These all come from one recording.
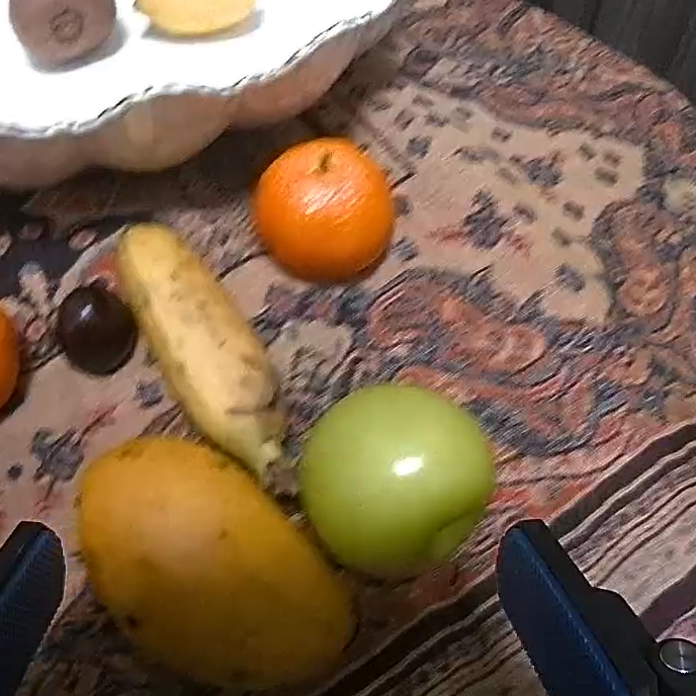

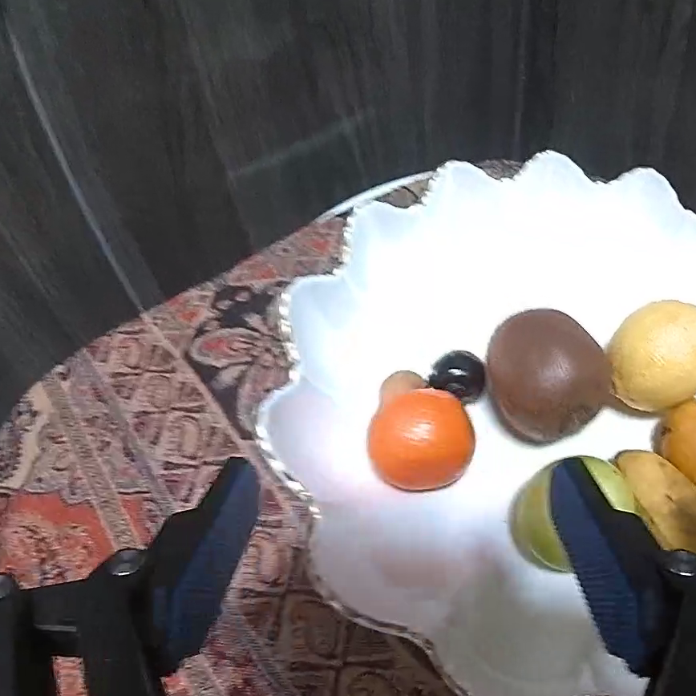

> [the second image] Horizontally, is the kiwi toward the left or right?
Right.
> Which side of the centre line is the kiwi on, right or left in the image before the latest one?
Left.
